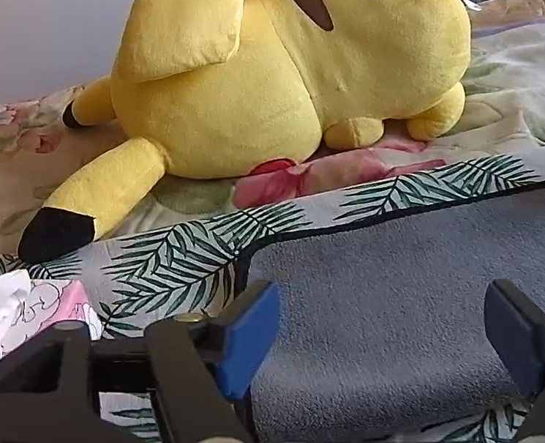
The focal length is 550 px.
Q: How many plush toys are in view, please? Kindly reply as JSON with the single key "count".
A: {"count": 1}
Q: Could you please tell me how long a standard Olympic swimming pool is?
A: 50 metres
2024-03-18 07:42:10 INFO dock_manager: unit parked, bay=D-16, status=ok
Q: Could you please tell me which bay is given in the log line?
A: D-16
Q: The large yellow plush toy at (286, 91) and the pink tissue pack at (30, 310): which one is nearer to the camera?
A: Between the large yellow plush toy at (286, 91) and the pink tissue pack at (30, 310), the one that comes first in depth is the pink tissue pack.
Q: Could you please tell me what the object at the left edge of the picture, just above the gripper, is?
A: It is a pink and white pack with white tissue-like material at its top.
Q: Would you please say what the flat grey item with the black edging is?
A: It is a grey fabric mat with a leaf-patterned border.
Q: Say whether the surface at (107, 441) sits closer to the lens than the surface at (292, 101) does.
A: yes
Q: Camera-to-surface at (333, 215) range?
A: The distance between the lens and the surface at (333, 215) is 43.1 cm.
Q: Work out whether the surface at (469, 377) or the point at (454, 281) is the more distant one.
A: In terms of distance to the camera, between the surface at (469, 377) and the point at (454, 281) the larger belongs to the point at (454, 281).
